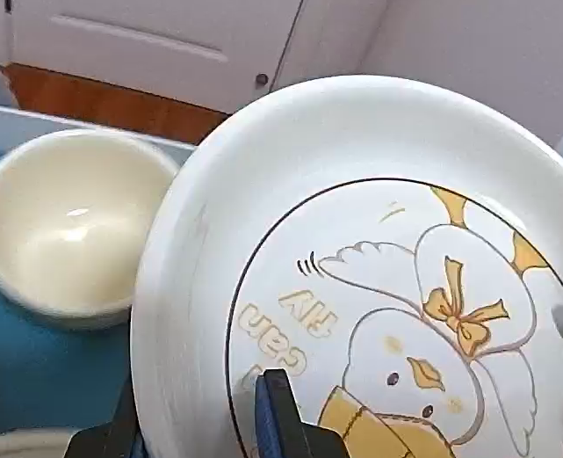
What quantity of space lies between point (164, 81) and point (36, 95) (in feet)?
1.04

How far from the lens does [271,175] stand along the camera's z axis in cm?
15.1

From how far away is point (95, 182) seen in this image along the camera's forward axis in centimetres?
27.4

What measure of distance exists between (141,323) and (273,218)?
5.5cm

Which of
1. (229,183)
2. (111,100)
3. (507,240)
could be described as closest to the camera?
(229,183)

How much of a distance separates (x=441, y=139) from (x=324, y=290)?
0.06 metres

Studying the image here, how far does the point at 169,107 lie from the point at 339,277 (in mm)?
1210

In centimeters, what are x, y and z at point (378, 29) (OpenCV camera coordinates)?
(22.4, -43.8, 113.1)

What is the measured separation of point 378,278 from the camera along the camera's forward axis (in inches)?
6.34

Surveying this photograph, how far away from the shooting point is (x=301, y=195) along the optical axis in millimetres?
157

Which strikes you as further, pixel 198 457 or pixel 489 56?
pixel 489 56

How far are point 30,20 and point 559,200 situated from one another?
1.26 metres

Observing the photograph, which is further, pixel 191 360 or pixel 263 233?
pixel 263 233

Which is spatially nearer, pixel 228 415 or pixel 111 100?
pixel 228 415

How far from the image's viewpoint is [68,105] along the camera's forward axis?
1.19 m

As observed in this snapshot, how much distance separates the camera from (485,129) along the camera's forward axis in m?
0.17

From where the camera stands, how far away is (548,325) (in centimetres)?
17.0

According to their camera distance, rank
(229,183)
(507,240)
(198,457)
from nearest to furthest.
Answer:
(198,457) < (229,183) < (507,240)

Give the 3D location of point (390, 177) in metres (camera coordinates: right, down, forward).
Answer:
(0.035, -0.016, 0.169)

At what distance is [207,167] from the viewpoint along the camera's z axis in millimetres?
132

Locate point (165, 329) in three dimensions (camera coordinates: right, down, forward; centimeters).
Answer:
(-2.4, 2.1, 11.2)

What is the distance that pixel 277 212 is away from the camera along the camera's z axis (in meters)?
0.15

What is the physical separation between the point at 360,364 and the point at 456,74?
2.140 ft
